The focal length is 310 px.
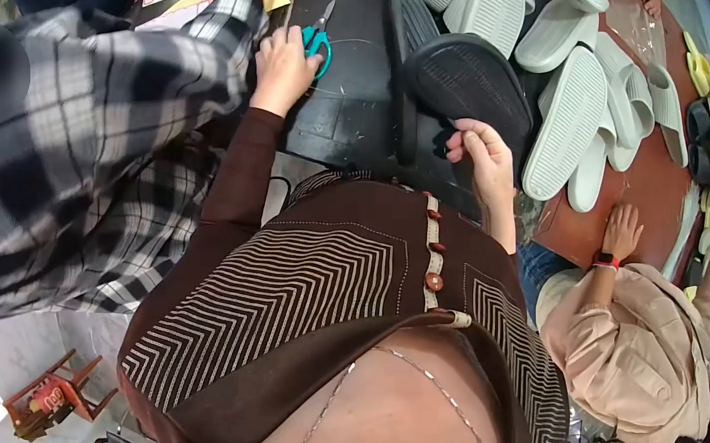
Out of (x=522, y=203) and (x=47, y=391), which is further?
(x=47, y=391)

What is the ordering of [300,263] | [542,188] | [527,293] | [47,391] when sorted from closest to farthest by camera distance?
[300,263], [542,188], [527,293], [47,391]

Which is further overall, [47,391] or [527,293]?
[47,391]

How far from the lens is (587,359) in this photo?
1.308ft

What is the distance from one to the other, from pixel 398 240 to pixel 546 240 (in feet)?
1.500

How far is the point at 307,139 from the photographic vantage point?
473 millimetres

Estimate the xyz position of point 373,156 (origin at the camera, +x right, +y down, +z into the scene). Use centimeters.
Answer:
(3.2, -10.4, 48.3)

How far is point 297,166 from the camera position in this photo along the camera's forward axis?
131.2 centimetres

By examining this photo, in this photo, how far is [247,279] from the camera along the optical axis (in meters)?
0.184

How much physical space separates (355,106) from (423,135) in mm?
118

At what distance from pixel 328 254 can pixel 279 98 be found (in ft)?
0.772

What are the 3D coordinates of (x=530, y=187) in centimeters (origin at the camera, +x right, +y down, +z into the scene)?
(30.8, -6.6, 46.9)

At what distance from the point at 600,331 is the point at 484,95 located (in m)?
0.446

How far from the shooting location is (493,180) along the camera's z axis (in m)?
0.355

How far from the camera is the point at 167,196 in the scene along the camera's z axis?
362 millimetres

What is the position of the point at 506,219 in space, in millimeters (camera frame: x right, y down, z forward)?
(198, -6, 365)

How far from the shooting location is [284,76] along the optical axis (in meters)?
0.346

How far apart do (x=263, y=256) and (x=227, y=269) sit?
27 millimetres

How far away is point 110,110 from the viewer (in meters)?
0.130

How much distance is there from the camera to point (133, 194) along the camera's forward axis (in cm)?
30.3

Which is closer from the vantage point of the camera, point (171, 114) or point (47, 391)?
point (171, 114)

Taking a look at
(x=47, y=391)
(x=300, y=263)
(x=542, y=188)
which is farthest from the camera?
(x=47, y=391)

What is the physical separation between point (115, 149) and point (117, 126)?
16mm
